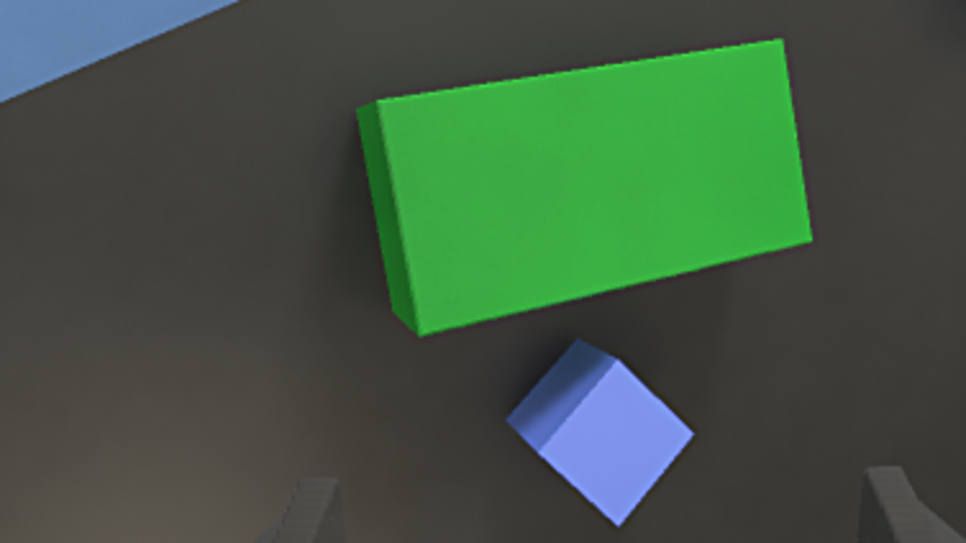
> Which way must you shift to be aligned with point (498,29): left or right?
Going by the photo, left.
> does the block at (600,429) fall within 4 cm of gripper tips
No
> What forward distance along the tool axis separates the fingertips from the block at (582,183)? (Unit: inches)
Roughly 2.7 in ahead of the tips.
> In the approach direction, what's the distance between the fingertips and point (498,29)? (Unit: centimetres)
Roughly 11.4 cm ahead of the tips.
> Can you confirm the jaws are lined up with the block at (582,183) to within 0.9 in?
No
